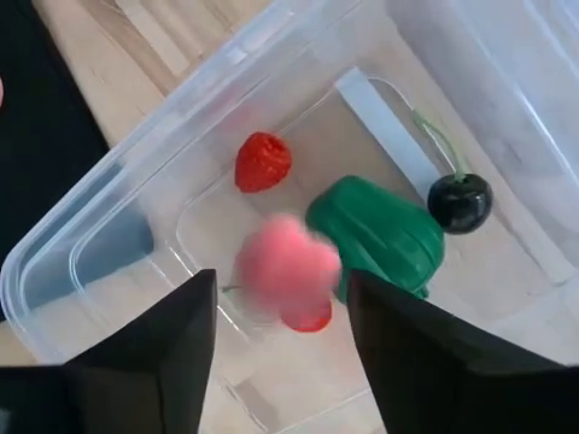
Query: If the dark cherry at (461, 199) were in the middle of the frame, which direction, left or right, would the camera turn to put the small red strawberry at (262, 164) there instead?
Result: left
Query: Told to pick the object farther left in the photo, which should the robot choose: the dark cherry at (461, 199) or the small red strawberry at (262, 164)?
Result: the small red strawberry
